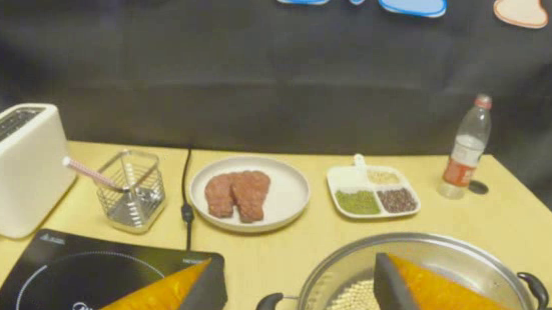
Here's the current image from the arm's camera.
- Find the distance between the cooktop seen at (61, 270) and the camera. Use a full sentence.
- The camera is separated from the cooktop seen at (61, 270) by 33 cm.
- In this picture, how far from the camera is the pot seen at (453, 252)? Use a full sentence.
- Looking through the camera, the pot seen at (453, 252) is about 37 cm away.
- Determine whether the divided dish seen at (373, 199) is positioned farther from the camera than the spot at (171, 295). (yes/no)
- yes
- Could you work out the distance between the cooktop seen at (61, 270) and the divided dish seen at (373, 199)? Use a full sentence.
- A string stretched from the cooktop seen at (61, 270) to the divided dish seen at (373, 199) would measure 53 cm.
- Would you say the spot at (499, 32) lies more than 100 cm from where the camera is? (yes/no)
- no
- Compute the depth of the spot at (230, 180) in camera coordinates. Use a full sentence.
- The spot at (230, 180) appears at a camera distance of 62 cm.
